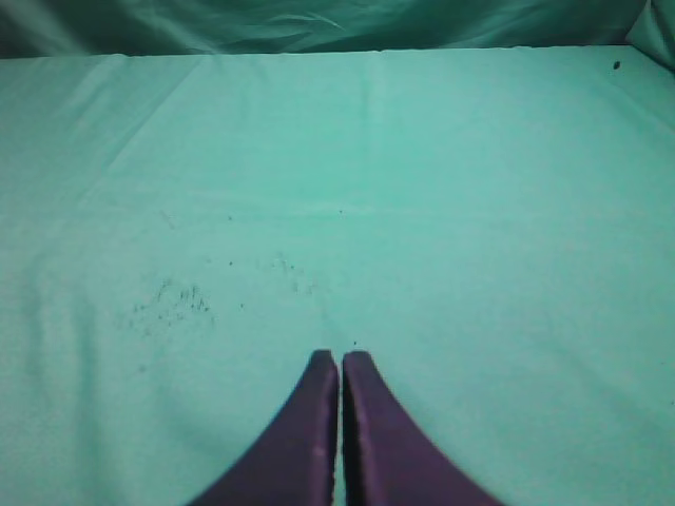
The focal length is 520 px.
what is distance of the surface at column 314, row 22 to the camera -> Its depth is about 67.2cm.
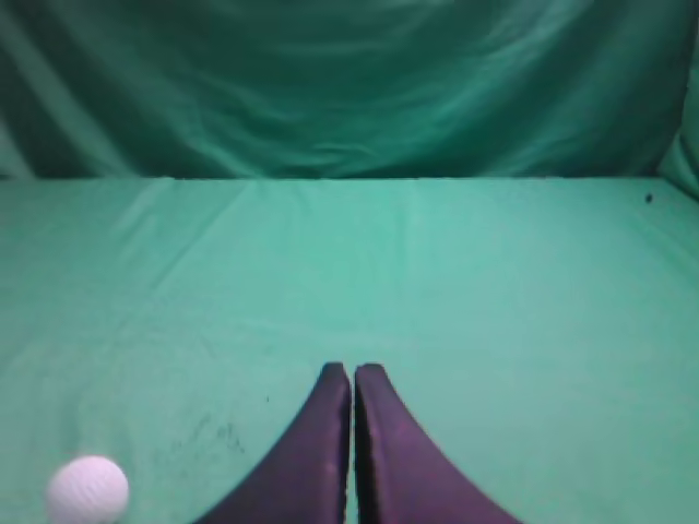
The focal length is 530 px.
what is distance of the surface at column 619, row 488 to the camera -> Its depth is about 28.5cm.
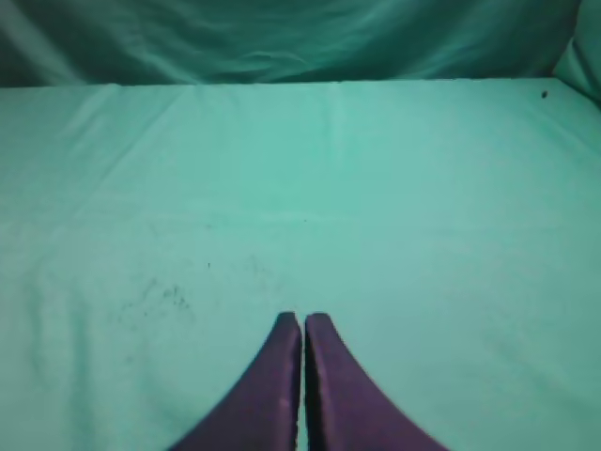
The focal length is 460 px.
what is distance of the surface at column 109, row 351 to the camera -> Its depth is about 29.3cm.
